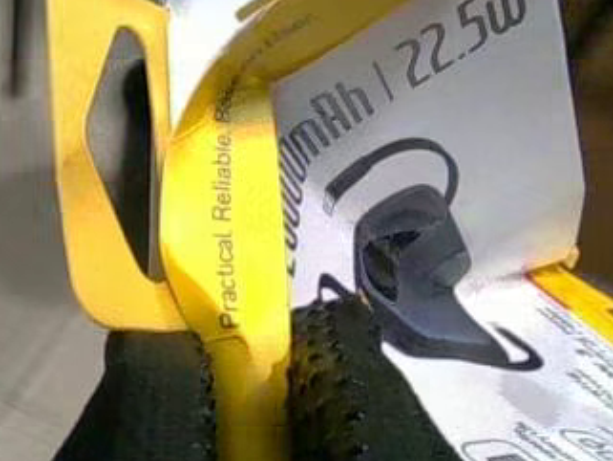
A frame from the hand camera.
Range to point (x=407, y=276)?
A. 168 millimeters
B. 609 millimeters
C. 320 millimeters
A
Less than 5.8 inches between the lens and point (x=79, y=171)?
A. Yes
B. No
A
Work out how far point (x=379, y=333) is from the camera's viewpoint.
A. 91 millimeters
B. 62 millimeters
A
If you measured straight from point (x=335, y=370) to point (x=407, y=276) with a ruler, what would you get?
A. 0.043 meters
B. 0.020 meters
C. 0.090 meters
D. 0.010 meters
C
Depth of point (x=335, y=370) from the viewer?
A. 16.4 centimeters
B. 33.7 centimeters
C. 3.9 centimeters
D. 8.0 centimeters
D
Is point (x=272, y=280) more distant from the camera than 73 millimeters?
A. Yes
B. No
A
